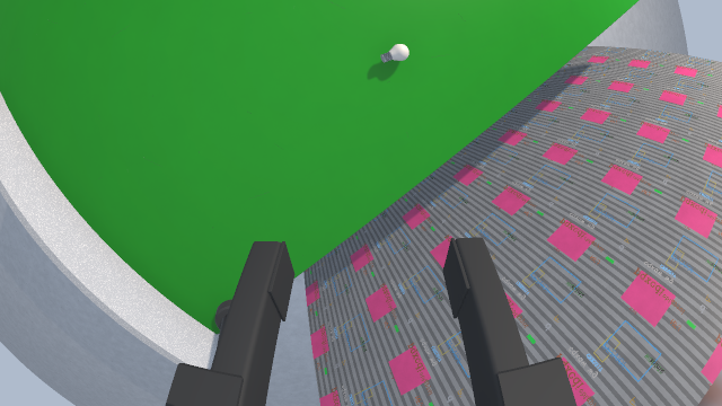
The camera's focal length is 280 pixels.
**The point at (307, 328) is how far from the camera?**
1507 mm

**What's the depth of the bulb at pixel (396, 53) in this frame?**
327 mm

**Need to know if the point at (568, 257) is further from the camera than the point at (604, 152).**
no

